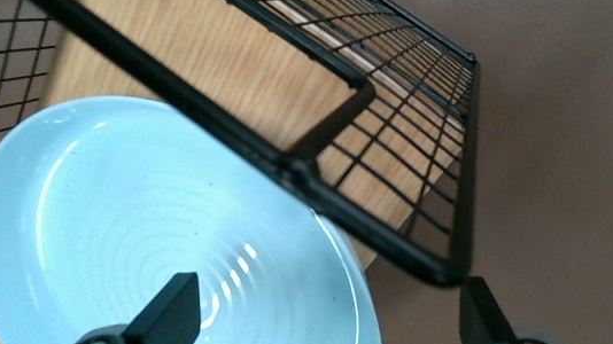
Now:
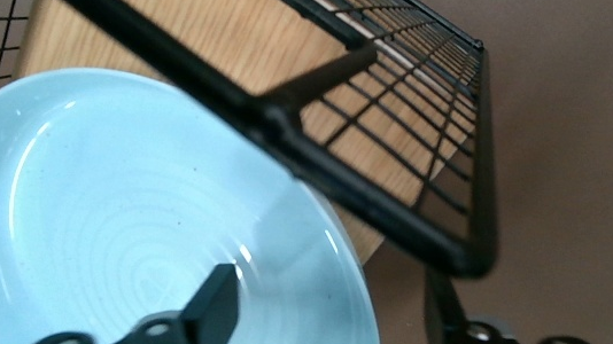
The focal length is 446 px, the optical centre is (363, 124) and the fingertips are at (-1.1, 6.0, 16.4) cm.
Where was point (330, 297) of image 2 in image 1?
[335, 299]
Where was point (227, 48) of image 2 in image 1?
[240, 75]
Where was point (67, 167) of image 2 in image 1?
[91, 184]
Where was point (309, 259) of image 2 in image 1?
[315, 264]
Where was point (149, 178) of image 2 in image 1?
[168, 194]
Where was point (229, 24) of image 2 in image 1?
[240, 54]
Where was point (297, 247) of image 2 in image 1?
[305, 253]
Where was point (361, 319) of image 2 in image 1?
[363, 320]
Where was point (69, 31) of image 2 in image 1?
[93, 61]
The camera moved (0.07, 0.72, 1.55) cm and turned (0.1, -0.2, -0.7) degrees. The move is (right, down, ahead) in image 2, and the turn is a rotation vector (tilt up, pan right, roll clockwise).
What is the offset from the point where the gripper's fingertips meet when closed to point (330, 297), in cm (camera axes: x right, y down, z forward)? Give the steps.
Same point in image 1: (335, 299)
Lens distortion: small
Corrected for the turn = (335, 299) rotated by (-0.1, 0.2, 0.7) degrees = (334, 300)
Shift in x = 334 - 330 = 4 px, too small to triangulate
Estimated depth ≈ 15.3 cm
Right of the camera = (x - centre x) * depth / focal length = (330 - 363) * 15.3 / 446 = -1.1 cm
Down from the camera = (y - centre y) * depth / focal length = (297 - 124) * 15.3 / 446 = 5.9 cm
From the fingertips = (right, down, depth) - fingertips = (-1.1, 5.9, 15.3) - (-1.1, 6.0, 16.4) = (0.0, -0.1, -1.1) cm
Between the fingers? yes
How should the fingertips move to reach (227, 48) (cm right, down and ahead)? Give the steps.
Same point in image 1: (240, 75)
Lens distortion: small
Corrected for the turn = (240, 75) rotated by (-0.1, 0.2, 0.7) degrees = (242, 74)
Shift in y = 74 - 48 = 26 px
Pixels from centre = 74 - 124 = -50 px
Depth = (focal length * move down - pixels from centre * move ahead) / shift = (446 * 0.72 - (-50) * 1.55) / 26 = (321.12 - (-77.5)) / 26 = 398.62 / 26 = 15.3 cm
Right of the camera = (x - centre x) * depth / focal length = (227 - 363) * 15.3 / 446 = -4.7 cm
Down from the camera = (y - centre y) * depth / focal length = (48 - 124) * 15.3 / 446 = -2.6 cm
From the fingertips = (right, down, depth) - fingertips = (-4.7, -2.6, 15.3) - (-1.1, 6.0, 16.4) = (-3.6, -8.6, -1.1) cm
Between the fingers? no
